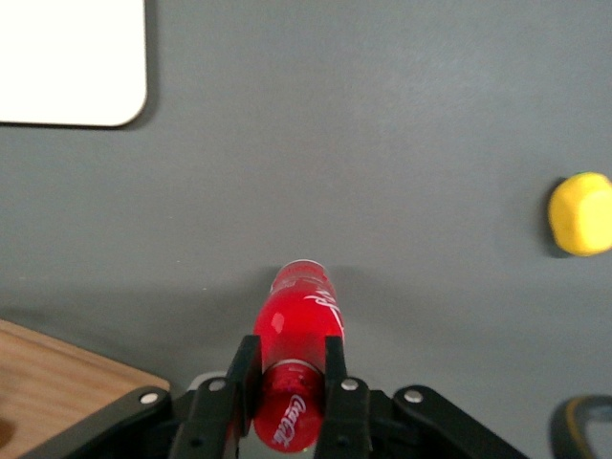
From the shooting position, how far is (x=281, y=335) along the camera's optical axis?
177mm

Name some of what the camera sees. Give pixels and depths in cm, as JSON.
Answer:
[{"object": "bottle", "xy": [298, 316], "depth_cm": 18.8}]

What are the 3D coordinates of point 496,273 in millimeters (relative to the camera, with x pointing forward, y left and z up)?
(385, -196, -46)

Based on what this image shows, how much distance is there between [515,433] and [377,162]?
0.345m

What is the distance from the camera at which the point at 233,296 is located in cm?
38.0

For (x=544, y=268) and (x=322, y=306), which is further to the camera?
(x=544, y=268)

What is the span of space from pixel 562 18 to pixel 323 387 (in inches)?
16.22

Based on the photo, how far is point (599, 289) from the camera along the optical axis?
0.391 metres

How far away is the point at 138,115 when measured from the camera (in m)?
0.351

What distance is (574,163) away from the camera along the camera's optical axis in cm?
37.1

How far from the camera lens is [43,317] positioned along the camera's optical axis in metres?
0.377

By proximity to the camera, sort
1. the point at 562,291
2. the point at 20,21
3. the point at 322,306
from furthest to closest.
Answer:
the point at 562,291 > the point at 20,21 > the point at 322,306

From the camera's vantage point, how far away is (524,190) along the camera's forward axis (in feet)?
1.225

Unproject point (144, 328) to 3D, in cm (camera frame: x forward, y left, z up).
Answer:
(38.2, 17.3, -10.3)

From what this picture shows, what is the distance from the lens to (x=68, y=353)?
1.202ft

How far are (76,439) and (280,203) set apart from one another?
293mm

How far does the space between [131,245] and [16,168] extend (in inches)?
5.13

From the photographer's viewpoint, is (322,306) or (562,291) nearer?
(322,306)
